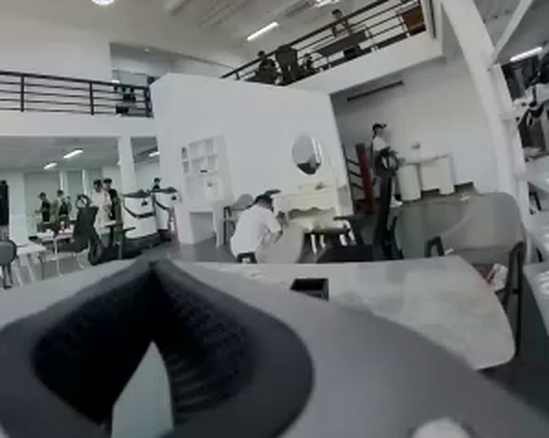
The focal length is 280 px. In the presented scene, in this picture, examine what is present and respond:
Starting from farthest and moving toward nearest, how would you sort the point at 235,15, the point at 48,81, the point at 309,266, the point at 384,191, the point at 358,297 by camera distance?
the point at 235,15 > the point at 48,81 > the point at 384,191 > the point at 309,266 > the point at 358,297

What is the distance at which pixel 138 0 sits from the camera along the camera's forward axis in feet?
17.386

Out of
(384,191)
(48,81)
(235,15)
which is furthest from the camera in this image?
(235,15)

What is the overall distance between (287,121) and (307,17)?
6.122 m

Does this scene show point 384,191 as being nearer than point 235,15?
Yes

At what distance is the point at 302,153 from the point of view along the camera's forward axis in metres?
4.561

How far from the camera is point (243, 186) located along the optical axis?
499.0cm

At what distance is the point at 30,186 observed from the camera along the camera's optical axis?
5.371m

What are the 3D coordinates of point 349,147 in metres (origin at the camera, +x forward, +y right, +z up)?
(6.418, 1.724, 1.500)

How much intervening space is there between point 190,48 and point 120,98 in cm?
307.4

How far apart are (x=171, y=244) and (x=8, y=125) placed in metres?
3.913

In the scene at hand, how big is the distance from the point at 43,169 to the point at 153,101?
3720 millimetres

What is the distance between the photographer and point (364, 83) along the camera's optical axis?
5.180 metres

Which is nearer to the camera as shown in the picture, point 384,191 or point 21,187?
point 384,191

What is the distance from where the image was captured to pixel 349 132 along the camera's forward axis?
20.852ft

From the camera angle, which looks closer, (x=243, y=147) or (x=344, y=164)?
(x=344, y=164)

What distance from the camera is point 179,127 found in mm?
5405

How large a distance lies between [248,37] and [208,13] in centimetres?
204.7

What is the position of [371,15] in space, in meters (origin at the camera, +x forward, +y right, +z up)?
(5.112, 2.415, 3.955)

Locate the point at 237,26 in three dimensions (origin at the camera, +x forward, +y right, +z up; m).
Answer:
(7.998, -0.791, 6.417)

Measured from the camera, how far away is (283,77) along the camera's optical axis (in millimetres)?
6234

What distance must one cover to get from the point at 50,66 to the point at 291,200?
5.409 meters

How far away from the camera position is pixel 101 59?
4.718 meters
